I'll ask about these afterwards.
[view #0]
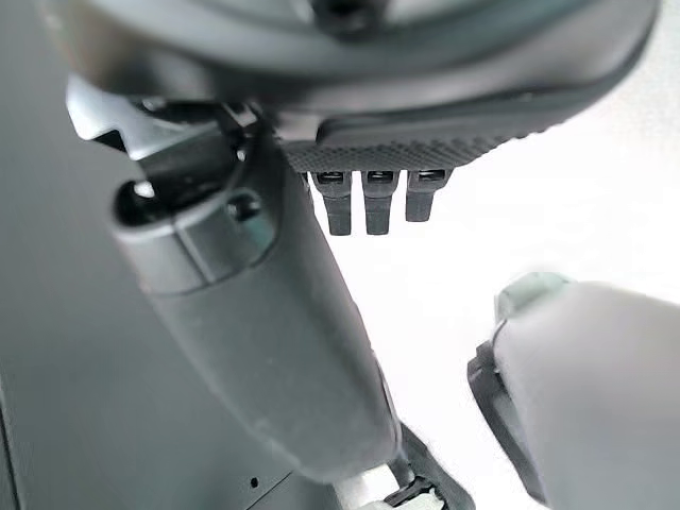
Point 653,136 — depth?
Depth: 34.7 cm.
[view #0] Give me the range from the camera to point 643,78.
I'd estimate 35.1 cm.
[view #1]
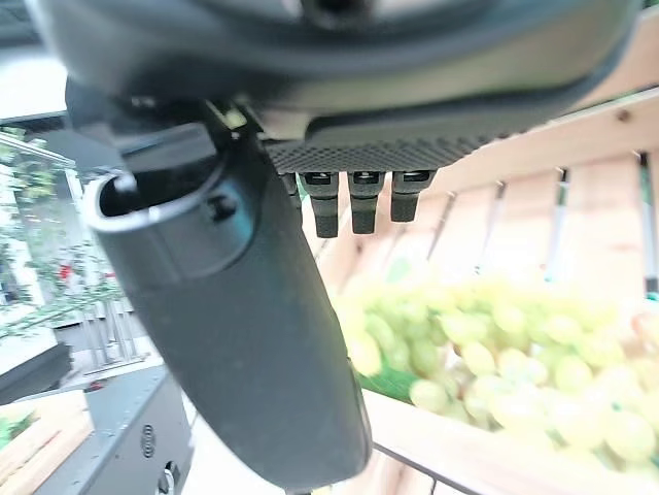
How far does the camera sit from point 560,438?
It's about 9.7 cm away.
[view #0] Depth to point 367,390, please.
Looks like 8.0 cm.
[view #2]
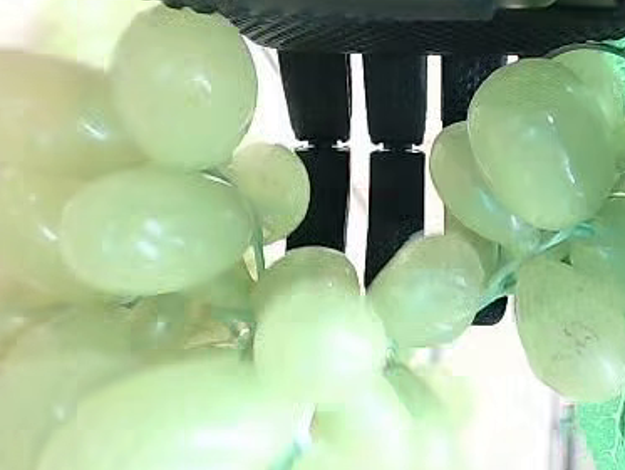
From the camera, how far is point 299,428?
The camera is 7.3 cm from point 299,428.
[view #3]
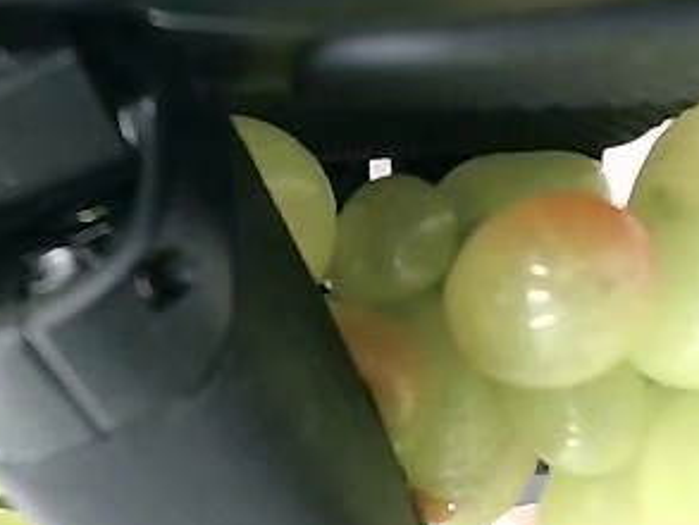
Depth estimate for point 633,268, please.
Point 633,268 sits about 8.2 cm away.
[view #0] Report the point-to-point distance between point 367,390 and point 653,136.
Roughly 46.9 cm in a straight line.
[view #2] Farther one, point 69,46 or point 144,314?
Point 69,46, I'd say.
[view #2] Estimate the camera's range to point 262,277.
Somewhere near 8.2 cm.
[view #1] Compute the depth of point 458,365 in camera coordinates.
Roughly 14.4 cm from the viewpoint.
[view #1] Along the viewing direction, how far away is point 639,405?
The camera is 9.3 cm from point 639,405.
